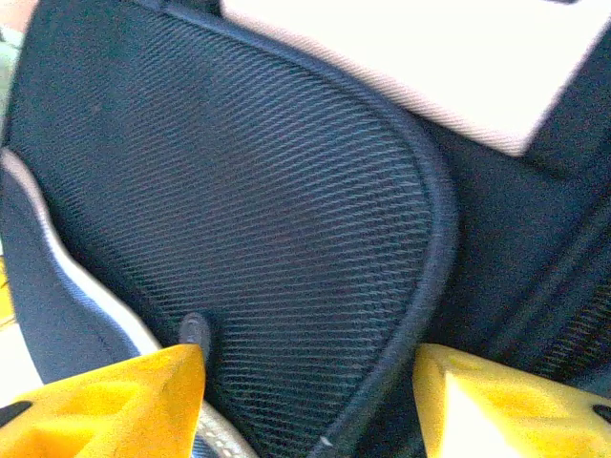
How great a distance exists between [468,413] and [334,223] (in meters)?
0.050

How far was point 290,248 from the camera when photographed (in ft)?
0.327

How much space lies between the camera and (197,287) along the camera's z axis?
0.113m

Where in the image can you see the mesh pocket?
[267,210]

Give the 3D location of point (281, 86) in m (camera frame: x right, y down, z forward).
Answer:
(-0.006, -0.041, 0.106)

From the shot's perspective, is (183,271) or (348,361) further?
(183,271)

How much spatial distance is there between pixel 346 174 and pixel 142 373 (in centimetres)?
6.4

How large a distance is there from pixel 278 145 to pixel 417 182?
0.040 m

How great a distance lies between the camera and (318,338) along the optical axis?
93 mm

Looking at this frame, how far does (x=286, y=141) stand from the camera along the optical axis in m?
0.104

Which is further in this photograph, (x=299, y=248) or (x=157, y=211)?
(x=157, y=211)

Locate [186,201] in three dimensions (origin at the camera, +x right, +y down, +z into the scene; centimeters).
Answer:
(-3.7, -0.9, 12.0)

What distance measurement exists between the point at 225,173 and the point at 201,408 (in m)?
0.067

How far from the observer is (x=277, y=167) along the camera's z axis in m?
0.105

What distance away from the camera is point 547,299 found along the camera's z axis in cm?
8.5

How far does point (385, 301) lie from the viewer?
8.6cm

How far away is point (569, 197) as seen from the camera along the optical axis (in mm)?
83
